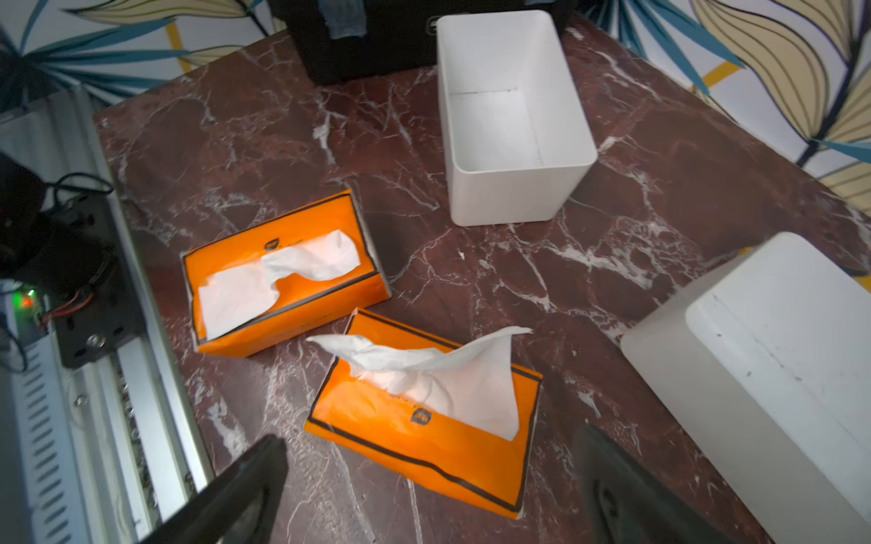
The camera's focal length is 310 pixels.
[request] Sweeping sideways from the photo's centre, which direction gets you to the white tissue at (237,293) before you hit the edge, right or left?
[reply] left
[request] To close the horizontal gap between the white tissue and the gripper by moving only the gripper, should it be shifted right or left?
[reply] left
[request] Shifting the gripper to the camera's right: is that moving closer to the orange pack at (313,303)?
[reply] no
